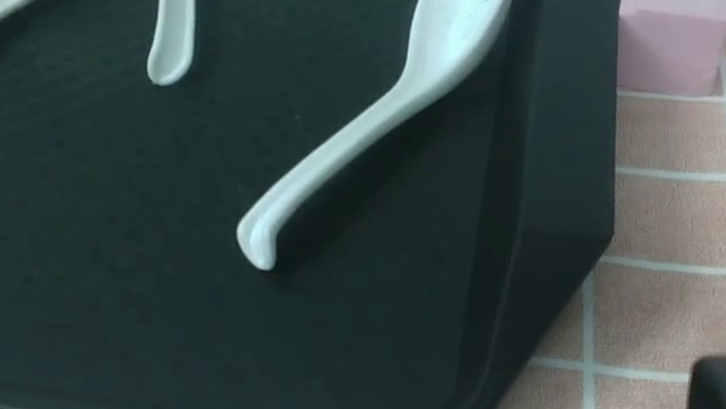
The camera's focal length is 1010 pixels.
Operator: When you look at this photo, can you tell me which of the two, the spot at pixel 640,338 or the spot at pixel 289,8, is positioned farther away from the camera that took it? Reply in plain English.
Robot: The farther one is the spot at pixel 289,8.
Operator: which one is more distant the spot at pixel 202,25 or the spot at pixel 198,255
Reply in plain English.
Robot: That would be the spot at pixel 202,25.
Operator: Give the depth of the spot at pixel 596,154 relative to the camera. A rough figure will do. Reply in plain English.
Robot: It's roughly 290 mm from the lens.
